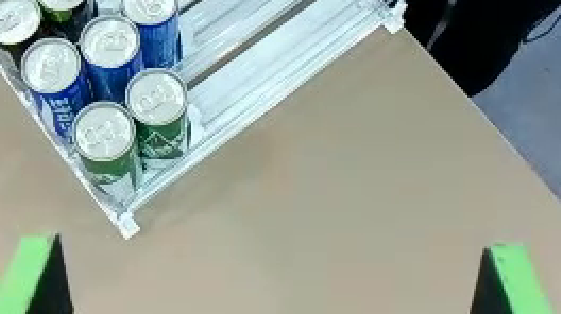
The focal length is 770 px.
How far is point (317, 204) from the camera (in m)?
0.74
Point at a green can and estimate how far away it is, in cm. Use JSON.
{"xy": [158, 94], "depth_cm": 62.8}
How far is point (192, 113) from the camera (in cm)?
76.2
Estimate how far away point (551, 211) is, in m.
0.76
